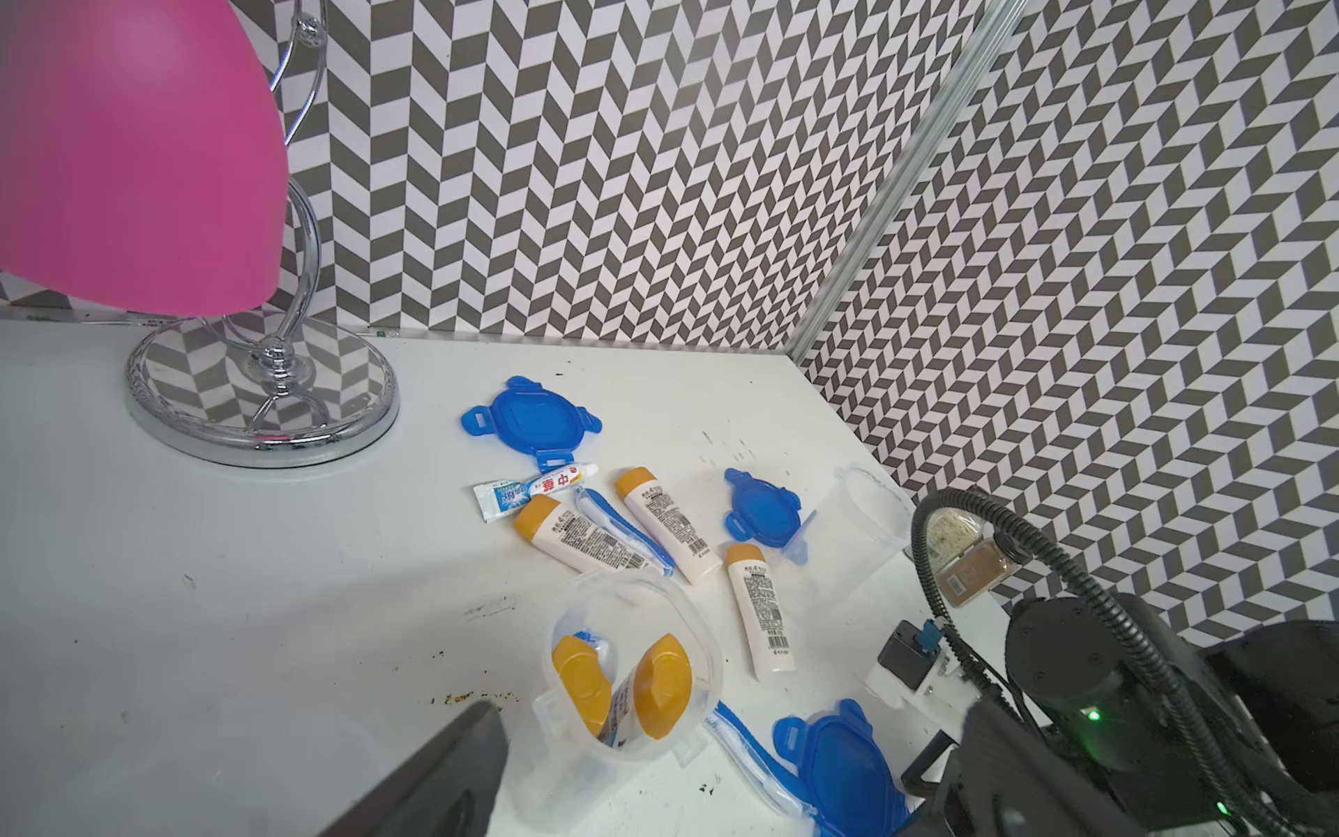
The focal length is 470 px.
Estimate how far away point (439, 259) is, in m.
0.457
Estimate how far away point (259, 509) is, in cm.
30.2
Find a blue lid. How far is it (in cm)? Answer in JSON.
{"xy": [537, 423], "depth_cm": 45.1}
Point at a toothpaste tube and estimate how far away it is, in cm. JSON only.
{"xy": [504, 495], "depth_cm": 38.1}
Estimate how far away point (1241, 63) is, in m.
0.473
